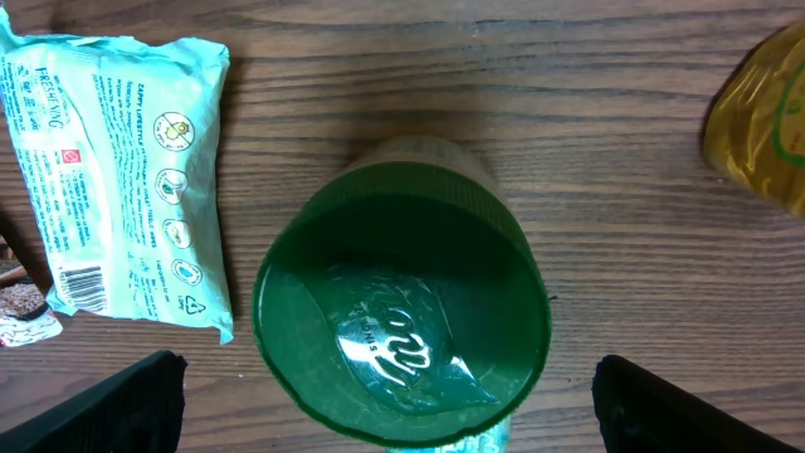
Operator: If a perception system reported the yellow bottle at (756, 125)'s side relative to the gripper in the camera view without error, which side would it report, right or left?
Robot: Right
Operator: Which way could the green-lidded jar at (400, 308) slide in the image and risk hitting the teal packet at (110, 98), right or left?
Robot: Left
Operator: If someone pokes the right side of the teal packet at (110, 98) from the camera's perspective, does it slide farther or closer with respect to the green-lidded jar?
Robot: Farther
